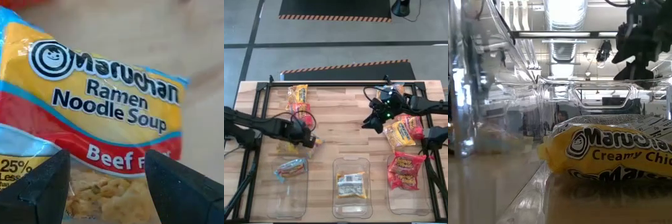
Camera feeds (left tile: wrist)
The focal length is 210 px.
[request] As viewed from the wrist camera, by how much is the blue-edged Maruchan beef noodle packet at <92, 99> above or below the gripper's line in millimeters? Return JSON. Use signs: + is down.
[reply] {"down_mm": -28}
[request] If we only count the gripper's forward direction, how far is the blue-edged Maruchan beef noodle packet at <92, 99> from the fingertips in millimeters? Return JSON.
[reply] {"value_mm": 11}
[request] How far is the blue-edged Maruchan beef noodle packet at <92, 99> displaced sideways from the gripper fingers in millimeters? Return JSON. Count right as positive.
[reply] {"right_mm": -8}
